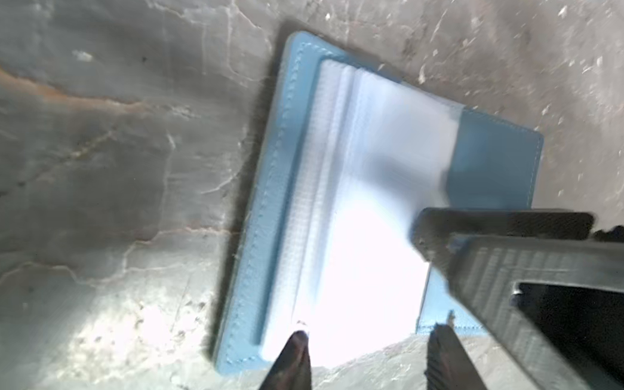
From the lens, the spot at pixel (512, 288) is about 0.11 meters away.
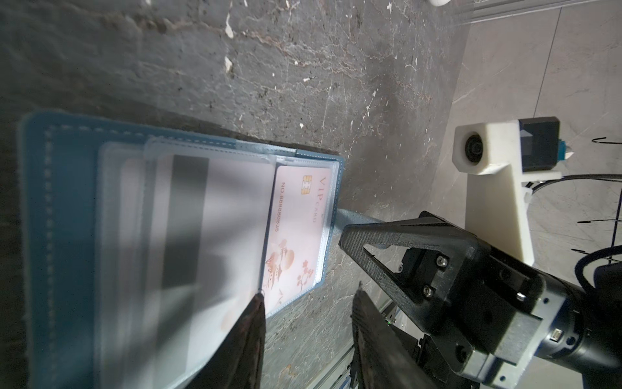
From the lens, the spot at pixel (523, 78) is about 0.56 meters away.
